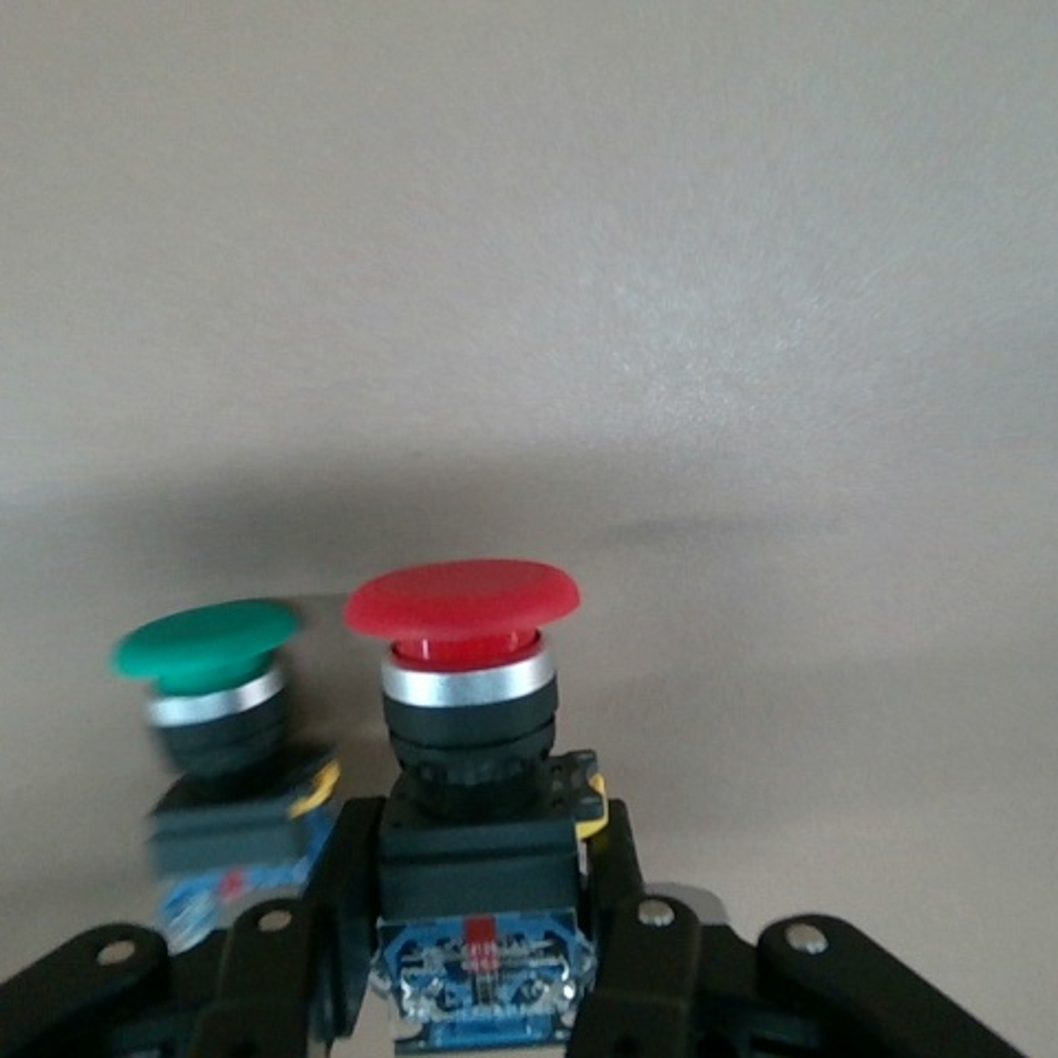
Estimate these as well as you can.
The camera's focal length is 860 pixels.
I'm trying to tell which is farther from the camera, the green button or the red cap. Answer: green button
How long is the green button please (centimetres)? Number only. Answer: 3.7
